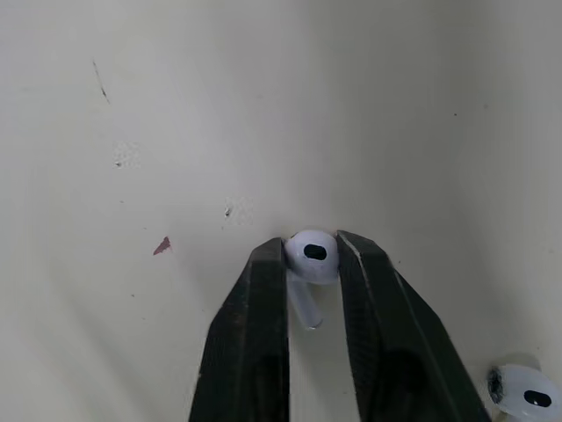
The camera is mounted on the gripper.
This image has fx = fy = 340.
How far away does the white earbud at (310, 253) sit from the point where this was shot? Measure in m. 0.10 meters
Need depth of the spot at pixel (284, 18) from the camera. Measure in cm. 9 centimeters
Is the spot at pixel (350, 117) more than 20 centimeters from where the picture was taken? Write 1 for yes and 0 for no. 0
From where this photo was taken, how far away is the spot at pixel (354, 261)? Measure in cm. 8 centimeters
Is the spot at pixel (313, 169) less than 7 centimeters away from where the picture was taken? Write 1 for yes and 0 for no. 0
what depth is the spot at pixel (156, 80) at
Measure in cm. 9 centimeters
